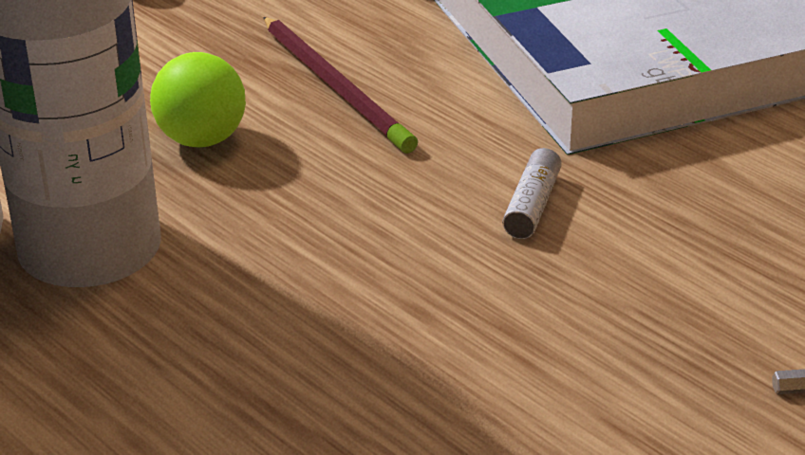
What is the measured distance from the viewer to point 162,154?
740 millimetres

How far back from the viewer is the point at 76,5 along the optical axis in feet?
1.936

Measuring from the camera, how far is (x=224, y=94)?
2.363 ft

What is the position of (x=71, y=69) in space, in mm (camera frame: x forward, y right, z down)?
(603, -122, -58)

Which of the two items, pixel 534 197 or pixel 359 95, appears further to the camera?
pixel 359 95

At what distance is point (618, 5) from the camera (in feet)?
2.591

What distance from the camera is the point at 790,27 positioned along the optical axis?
30.35 inches

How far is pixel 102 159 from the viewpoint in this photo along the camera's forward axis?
2.069 ft

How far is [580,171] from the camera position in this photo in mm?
726

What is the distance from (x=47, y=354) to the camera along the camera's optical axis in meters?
0.629

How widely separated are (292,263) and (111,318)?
0.257 feet

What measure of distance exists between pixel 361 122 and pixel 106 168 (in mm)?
160

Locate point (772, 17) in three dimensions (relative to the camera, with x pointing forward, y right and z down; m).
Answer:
(0.779, 0.176, -0.100)

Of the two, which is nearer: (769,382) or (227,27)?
(769,382)

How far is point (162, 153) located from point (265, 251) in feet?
0.298

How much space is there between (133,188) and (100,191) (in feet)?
0.053

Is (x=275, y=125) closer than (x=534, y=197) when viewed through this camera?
No
